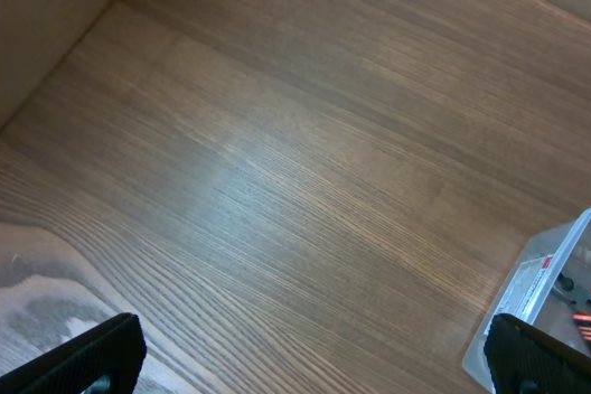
> Looking at this photo, what's the depth of the pliers? Report lengths in inches.
Roughly 14.3 inches.
> How far to the side of the end effector does the pliers lie? Report lengths in inches.
Right by 10.6 inches.
